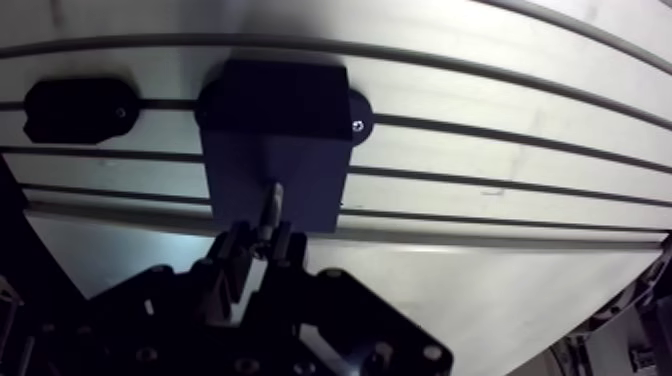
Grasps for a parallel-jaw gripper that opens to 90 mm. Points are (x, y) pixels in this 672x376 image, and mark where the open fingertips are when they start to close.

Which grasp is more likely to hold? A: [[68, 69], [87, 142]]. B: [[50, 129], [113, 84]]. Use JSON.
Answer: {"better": "A", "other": "slips"}

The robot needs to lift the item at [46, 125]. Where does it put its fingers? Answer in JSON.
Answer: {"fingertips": [[61, 63], [88, 147]]}

